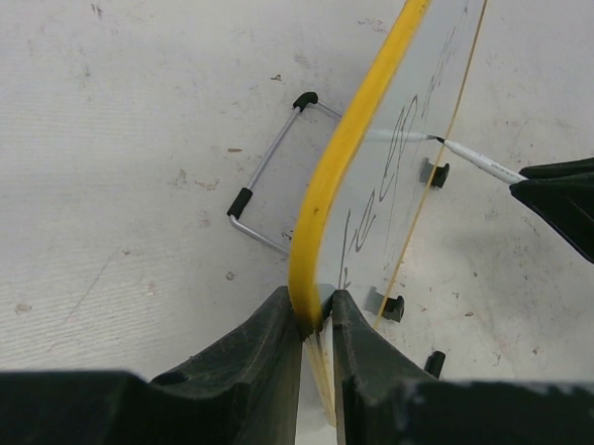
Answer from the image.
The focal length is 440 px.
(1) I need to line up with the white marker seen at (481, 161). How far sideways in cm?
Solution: I'd say 12.1 cm right.
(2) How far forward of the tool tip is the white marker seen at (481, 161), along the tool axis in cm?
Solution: Roughly 18.5 cm ahead of the tips.
